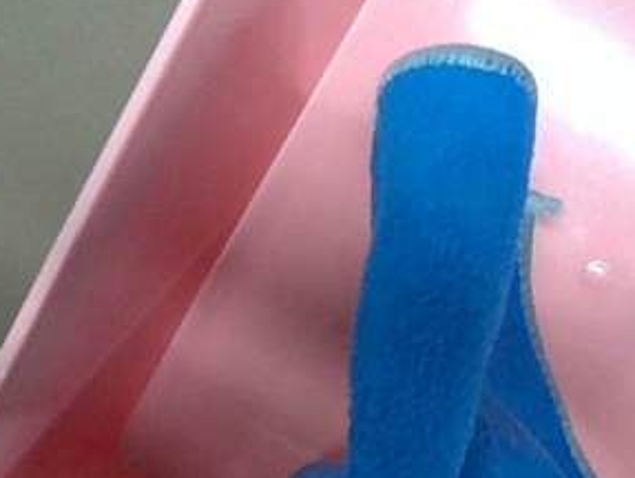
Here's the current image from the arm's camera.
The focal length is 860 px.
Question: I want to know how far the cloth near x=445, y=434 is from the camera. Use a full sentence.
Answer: From the viewpoint of this photo, the cloth near x=445, y=434 is 13.4 cm away.

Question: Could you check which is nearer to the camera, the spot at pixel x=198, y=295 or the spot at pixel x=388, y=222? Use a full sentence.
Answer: For the spot at pixel x=198, y=295 versus the spot at pixel x=388, y=222, closer to the camera is the spot at pixel x=388, y=222.

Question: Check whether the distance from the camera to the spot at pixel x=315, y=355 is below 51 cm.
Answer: yep

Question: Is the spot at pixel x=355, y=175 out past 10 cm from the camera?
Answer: yep

